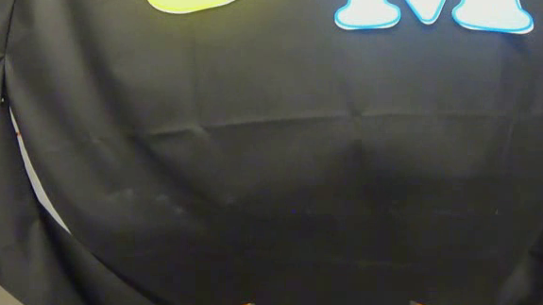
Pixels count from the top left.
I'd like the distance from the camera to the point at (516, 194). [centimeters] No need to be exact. approx. 52cm
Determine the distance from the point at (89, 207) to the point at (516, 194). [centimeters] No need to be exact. approx. 109cm
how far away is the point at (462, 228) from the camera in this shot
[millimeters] approx. 577mm
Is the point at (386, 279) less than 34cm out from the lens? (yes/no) no
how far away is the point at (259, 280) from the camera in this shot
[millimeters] approx. 773mm
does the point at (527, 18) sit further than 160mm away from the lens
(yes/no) yes
